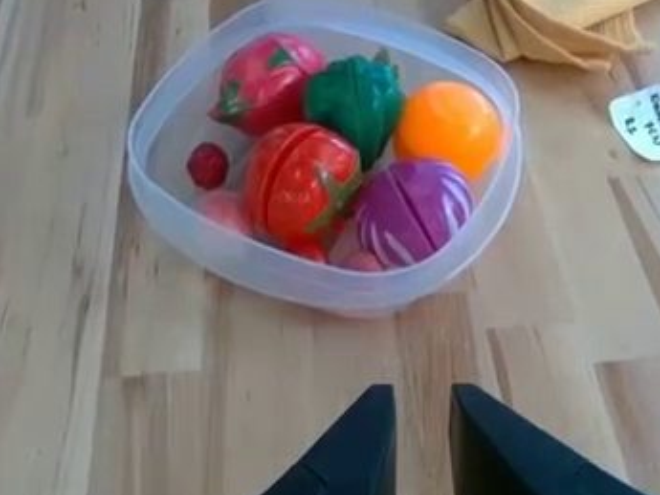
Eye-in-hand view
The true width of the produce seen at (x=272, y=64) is 4.4 cm.
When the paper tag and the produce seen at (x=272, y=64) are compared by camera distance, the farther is the paper tag.
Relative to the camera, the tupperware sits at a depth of 34.9 cm.
